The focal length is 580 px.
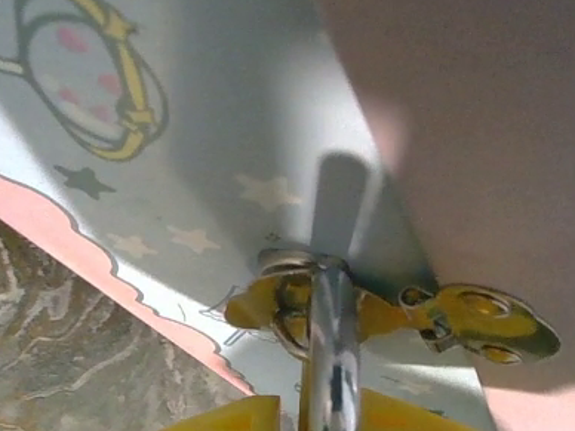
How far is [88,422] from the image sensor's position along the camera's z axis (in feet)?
0.452

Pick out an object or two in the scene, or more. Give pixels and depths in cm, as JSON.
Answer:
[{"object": "thin silvery shackle", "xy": [328, 369], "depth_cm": 6.5}, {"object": "gold clasp", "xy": [451, 317], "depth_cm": 7.4}]

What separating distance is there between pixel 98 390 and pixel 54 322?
0.024m

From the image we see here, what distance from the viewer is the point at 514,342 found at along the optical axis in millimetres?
75

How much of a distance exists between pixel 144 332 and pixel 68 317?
2.4 centimetres

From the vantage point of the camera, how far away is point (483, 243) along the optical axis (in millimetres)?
58

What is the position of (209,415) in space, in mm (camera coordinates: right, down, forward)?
(-11, 28, 82)

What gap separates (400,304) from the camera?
7.6cm

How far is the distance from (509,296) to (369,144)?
0.093 ft

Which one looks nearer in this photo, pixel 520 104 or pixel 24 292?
pixel 520 104

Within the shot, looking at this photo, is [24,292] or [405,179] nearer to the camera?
[405,179]

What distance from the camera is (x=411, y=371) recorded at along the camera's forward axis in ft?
0.318

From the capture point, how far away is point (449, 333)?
7.9 cm

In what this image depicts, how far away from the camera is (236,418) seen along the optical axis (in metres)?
0.080

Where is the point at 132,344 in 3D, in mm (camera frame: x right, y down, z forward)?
(-38, 32, 145)

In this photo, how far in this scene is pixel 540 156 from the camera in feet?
0.152

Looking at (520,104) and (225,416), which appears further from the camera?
(225,416)
